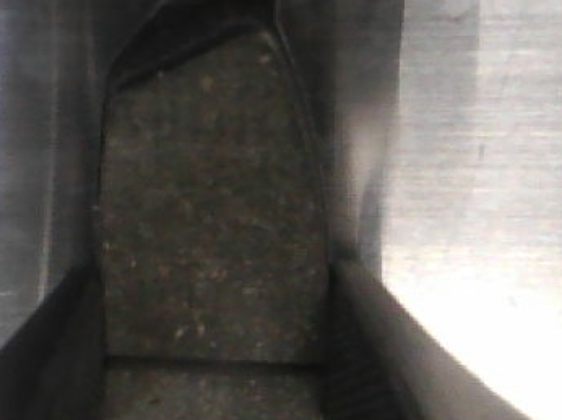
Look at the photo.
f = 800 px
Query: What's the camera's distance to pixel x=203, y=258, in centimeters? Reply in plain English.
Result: In camera coordinates, pixel x=203, y=258 has a depth of 11.0 cm.
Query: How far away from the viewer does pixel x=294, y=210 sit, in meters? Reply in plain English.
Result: Pixel x=294, y=210 lies at roughly 0.108 m from the camera.
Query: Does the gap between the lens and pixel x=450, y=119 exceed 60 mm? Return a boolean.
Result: true
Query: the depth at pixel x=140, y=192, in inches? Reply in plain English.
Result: Along the camera's viewing axis, pixel x=140, y=192 is 4.2 in out.
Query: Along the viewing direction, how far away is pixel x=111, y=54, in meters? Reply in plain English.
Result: The z-distance from the camera to pixel x=111, y=54 is 0.123 m.
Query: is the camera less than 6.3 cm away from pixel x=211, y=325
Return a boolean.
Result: false
